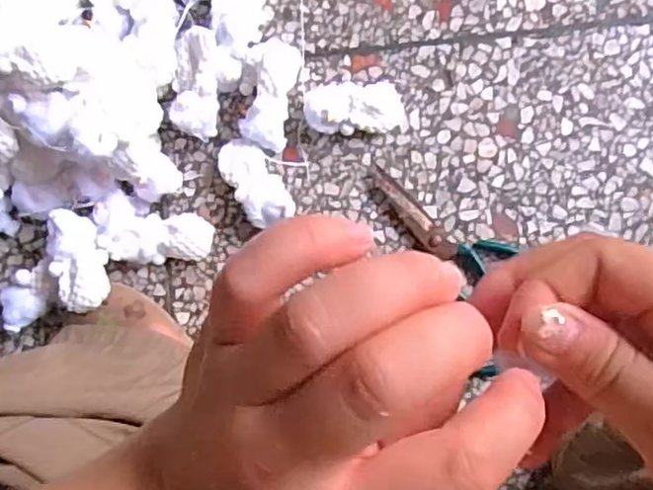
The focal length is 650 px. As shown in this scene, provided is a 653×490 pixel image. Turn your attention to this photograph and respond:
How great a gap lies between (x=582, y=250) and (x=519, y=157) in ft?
1.385

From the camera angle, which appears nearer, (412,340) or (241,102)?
(412,340)

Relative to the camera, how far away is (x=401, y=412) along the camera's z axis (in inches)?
5.14

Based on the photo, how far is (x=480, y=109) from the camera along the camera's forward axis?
1.951ft

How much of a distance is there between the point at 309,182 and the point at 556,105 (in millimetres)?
236

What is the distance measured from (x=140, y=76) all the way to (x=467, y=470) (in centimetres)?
51.8

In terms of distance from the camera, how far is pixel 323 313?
13.5cm

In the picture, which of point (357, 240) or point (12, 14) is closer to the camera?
point (357, 240)

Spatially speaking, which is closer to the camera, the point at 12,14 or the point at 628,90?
the point at 12,14

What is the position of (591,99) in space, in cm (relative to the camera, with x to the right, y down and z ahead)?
(24.1, -13.2, 58.9)

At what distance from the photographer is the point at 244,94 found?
605mm

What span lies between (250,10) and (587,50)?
31.2 cm

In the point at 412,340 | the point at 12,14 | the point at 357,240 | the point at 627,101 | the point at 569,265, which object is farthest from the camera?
the point at 627,101

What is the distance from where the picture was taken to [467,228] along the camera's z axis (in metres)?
0.590

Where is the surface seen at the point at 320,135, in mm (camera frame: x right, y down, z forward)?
(-5, -101, 602)

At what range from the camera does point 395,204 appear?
58.1cm

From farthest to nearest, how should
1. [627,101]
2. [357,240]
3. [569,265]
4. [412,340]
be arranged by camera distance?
[627,101] > [569,265] > [357,240] > [412,340]

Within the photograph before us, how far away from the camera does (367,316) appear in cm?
13.8

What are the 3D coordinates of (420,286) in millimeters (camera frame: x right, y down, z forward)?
(21, 9, 145)

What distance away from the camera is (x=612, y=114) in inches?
23.14

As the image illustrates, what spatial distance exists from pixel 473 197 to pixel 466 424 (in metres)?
0.451

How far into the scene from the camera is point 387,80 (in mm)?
602

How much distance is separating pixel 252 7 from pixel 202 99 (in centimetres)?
10.6
